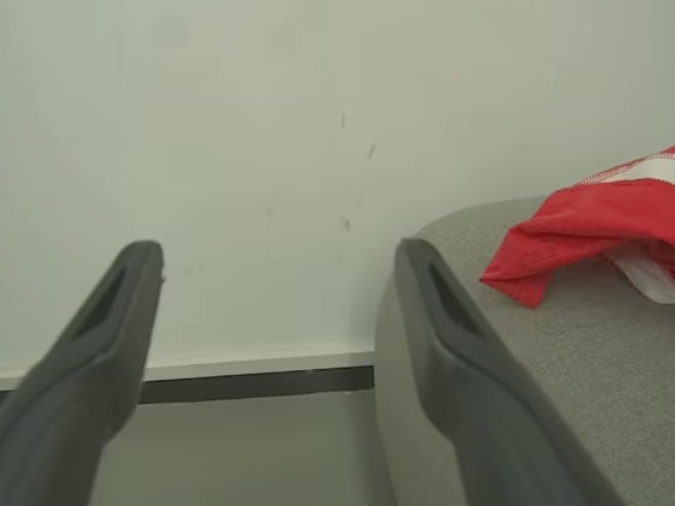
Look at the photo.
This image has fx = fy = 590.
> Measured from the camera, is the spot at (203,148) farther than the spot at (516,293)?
Yes
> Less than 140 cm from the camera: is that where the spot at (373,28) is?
Yes
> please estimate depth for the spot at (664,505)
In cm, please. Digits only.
26.6
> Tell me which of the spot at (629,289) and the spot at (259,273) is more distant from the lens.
spot at (259,273)
